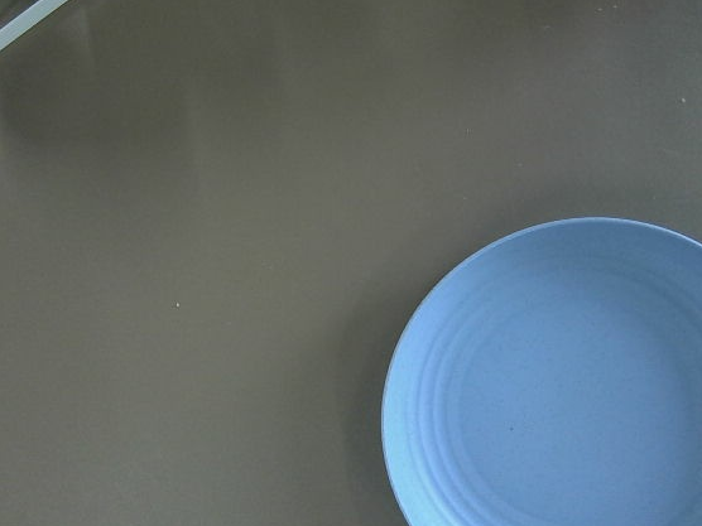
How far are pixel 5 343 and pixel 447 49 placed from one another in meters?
0.329

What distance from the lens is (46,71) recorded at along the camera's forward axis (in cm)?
36.3

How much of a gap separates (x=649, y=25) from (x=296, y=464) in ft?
1.083

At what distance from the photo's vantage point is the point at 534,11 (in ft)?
1.111

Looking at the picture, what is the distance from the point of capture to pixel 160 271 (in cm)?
36.2

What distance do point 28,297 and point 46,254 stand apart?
0.098 feet

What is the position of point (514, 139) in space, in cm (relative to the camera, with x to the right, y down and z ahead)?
(9.5, -7.2, 34.3)

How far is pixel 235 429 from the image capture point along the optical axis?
362mm

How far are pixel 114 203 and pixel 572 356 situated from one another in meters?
0.290

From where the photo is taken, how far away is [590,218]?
0.315 m

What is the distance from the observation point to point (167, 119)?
35.8 cm

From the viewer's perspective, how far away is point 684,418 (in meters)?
0.336

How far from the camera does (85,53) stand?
0.361m

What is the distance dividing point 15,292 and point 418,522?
0.929ft

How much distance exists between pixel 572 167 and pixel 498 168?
0.139 feet

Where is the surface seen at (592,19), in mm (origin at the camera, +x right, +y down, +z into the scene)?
(139, -140, 336)

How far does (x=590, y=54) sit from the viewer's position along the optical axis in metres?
0.337

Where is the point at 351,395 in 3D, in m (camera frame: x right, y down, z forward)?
(0.000, 0.080, 0.356)
